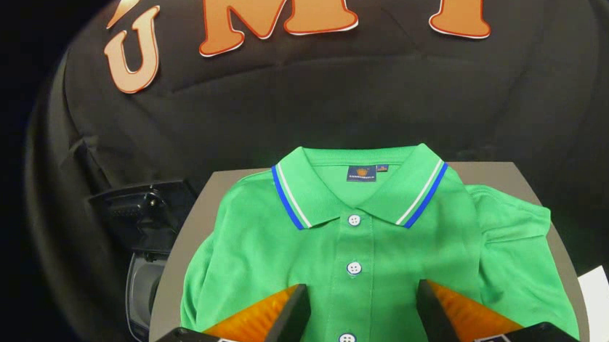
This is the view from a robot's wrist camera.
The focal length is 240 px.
pixel (553, 265) to the green polo shirt located at (357, 267) straight line (inches) = 5.9
range pixel (311, 213) to pixel (442, 85) (inches) = 21.4
foreground pick, pixel (400, 244) vs pixel (311, 213) = pixel (400, 244)
distance camera to the green polo shirt located at (357, 267) (inches) = 5.5
pixel (303, 40)–pixel (499, 207) distance (inches) = 21.3
depth of pixel (442, 85) (inches) = 19.6
pixel (186, 250) camera distance (inches) = 8.5
3D distance between pixel (186, 250) and pixel (400, 244) (inches) = 8.2
